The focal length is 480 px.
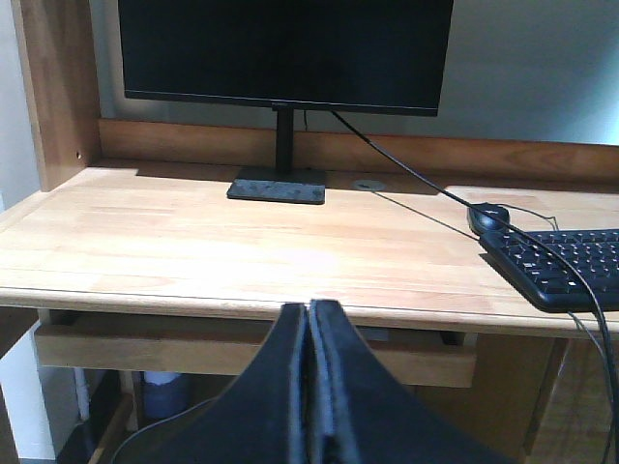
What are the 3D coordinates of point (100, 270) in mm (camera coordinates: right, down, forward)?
(-259, 66, 595)

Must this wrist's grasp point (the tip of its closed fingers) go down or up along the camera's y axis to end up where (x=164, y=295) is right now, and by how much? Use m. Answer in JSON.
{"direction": "down", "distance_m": 0.061}

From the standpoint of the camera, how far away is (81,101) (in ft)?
3.059

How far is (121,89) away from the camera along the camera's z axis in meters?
1.023

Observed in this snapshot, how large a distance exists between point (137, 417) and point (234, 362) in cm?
89.6

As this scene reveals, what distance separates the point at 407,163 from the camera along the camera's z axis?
3.447ft

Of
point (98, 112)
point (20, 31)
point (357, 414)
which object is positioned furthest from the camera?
point (98, 112)

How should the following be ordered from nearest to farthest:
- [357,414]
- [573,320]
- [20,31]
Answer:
[357,414]
[573,320]
[20,31]

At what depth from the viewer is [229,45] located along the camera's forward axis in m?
0.834

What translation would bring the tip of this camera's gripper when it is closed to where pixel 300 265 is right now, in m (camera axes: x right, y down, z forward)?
(-0.013, 0.035, 0.520)

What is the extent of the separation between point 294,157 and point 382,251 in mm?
407

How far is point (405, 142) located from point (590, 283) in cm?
52.9

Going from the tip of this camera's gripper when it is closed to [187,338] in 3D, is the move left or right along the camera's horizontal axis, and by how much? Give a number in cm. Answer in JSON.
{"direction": "left", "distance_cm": 14.8}

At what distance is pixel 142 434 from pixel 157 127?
2.802 feet

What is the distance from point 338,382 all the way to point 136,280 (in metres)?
0.543

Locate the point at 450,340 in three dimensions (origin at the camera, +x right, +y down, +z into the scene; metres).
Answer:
(0.179, 0.158, 0.614)

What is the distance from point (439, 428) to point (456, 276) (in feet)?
1.983

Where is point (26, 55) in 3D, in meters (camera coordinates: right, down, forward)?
(-0.438, -0.251, 0.746)

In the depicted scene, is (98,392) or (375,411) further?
(98,392)

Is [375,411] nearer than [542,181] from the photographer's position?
Yes

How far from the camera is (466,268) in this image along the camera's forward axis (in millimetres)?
667

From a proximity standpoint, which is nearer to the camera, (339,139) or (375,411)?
(375,411)

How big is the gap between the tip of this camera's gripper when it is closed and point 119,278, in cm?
51.5

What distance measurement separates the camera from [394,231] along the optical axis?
763mm

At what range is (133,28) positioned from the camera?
0.822m

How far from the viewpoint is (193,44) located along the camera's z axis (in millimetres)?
833

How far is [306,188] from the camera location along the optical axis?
90.7 centimetres
